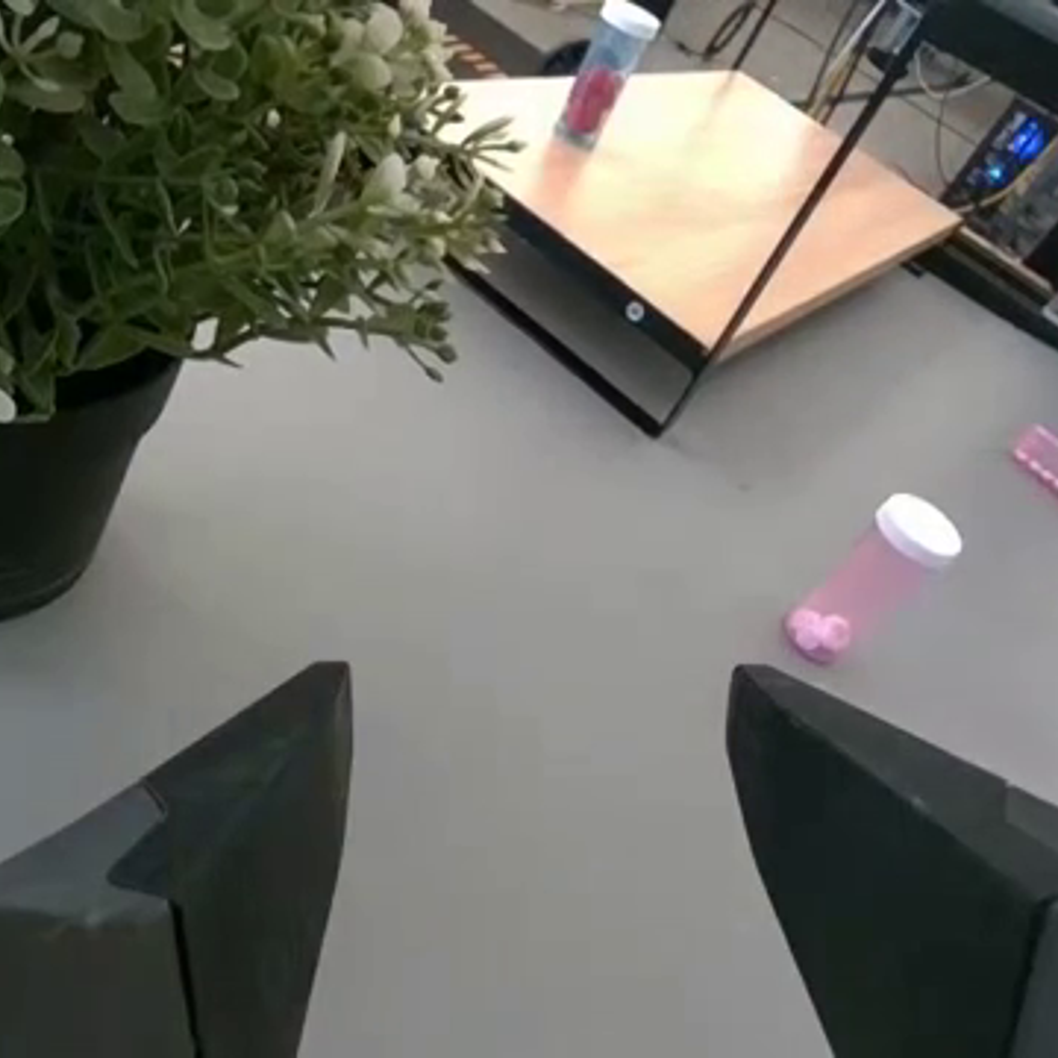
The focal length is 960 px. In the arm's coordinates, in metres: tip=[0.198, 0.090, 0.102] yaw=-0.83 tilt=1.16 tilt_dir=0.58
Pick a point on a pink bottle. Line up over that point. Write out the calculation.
Pink bottle: pixel (909, 545)
Where the gripper would land: (293, 1049)
Error right in the picture ≈ 0.163 m
Error up in the picture ≈ 0.142 m
Picture right, in the arm's axes = (cos(yaw), sin(yaw)) = (cos(-0.83), sin(-0.83)) = (0.675, -0.738)
Picture up, in the arm's axes = (-sin(yaw), cos(yaw)) = (0.738, 0.675)
Move = error right × picture right + error up × picture up = 0.163 × (0.675, -0.738) + 0.142 × (0.738, 0.675) = (0.215, -0.024) m
Goal = tip + move = (0.198, 0.090) + (0.215, -0.024) = (0.413, 0.066) m
Distance to move = √(0.215² + (-0.024)²) = 0.216 m
Lined up already (within 0.02 m)? 0.216 ≥ 0.02, so no
